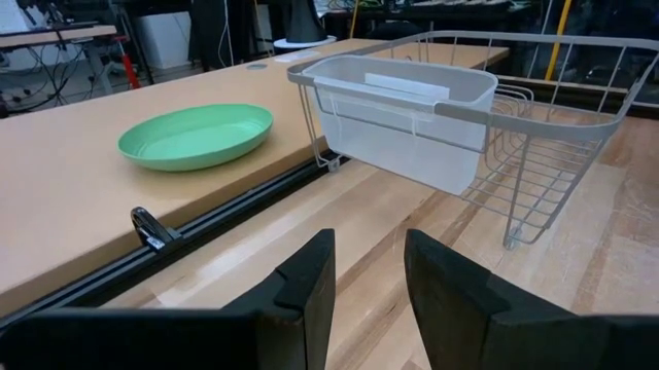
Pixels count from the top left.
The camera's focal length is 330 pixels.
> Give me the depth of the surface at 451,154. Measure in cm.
30.0 cm from the camera.
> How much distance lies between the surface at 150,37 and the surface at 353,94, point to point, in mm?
My estimate is 3895 mm.
